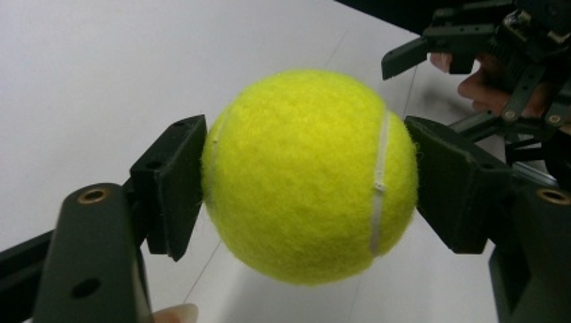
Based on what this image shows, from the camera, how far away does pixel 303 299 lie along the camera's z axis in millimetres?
176

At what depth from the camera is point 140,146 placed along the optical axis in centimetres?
21.2

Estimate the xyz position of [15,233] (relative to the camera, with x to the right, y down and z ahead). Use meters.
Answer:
(-0.152, 0.041, 0.164)

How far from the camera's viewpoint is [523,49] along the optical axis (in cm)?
20.5

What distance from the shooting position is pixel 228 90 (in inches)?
10.29

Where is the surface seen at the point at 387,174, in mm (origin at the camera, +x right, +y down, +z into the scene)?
(22, 3, 64)

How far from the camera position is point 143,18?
0.295 metres

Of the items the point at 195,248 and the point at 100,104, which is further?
the point at 100,104

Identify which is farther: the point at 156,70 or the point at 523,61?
the point at 156,70

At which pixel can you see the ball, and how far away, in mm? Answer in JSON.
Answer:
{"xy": [306, 178], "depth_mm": 60}

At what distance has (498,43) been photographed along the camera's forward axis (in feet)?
0.720

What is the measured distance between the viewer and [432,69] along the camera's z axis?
1.152ft

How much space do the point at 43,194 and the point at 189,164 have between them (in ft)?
0.513

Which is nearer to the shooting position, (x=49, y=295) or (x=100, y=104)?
(x=49, y=295)

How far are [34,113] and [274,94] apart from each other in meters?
0.228

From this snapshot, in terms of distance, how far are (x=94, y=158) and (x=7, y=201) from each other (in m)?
0.051

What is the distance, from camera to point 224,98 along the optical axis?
25.5cm

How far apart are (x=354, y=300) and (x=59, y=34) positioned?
32.6 centimetres
